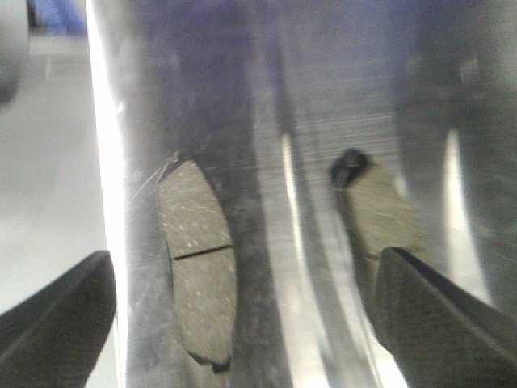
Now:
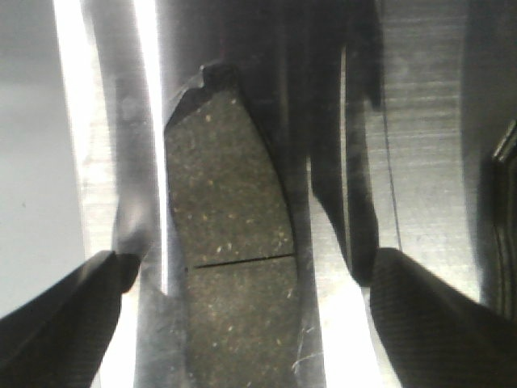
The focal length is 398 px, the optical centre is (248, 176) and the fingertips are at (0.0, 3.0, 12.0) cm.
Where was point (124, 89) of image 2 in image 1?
[133, 166]
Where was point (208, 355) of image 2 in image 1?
[186, 313]
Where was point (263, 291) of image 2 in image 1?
[216, 268]
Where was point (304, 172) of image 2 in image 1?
[236, 204]
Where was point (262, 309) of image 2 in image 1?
[217, 279]
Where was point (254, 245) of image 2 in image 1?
[209, 241]
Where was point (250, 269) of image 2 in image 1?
[208, 256]
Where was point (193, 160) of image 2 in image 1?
[173, 196]
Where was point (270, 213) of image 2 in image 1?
[216, 222]
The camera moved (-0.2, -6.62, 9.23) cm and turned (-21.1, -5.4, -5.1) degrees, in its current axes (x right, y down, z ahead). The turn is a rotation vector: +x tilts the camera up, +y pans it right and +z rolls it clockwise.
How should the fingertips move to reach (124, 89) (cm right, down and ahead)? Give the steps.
In image 1: (133, 166)
Lens distortion: small
Without the rotation = (133, 166) rotated by (21.1, 5.4, 5.1) degrees = (173, 3)
Shift in y = 3 - 89 = -86 px
Pixels from centre = 3 - 176 = -173 px
Depth = (focal length · move down - pixels from centre · move ahead) / shift = (398 · (-6.62) - (-173) · 9.23) / (-86) = (-2634.76 - (-1596.79)) / (-86) = -1037.97 / (-86) = 12.1 cm
Right of the camera = (x - centre x) · depth / focal length = (124 - 248) · 12.1 / 398 = -3.8 cm
Down from the camera = (y - centre y) · depth / focal length = (89 - 176) · 12.1 / 398 = -2.6 cm
From the fingertips = (right, down, depth) - fingertips = (-3.8, -2.6, 12.1) - (0.0, 3.0, 12.0) = (-3.8, -5.6, 0.1) cm
Would the fingertips close on that exact spot? no
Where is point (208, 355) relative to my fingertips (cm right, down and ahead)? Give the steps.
In image 1: (186, 313)
Lens distortion: small
Without the rotation = (186, 313) rotated by (21.1, 5.4, 5.1) degrees = (222, 157)
Shift in y = 157 - 355 = -198 px
Pixels from centre = 157 - 176 = -19 px
Depth = (focal length · move down - pixels from centre · move ahead) / shift = (398 · (-6.62) - (-19) · 9.23) / (-198) = (-2634.76 - (-175.37)) / (-198) = -2459.39 / (-198) = 12.4 cm
Right of the camera = (x - centre x) · depth / focal length = (208 - 248) · 12.4 / 398 = -1.2 cm
Down from the camera = (y - centre y) · depth / focal length = (355 - 176) · 12.4 / 398 = 5.6 cm
From the fingertips = (right, down, depth) - fingertips = (-1.2, 5.6, 12.4) - (0.0, 3.0, 12.0) = (-1.2, 2.6, 0.4) cm
Would the fingertips close on that exact spot? no
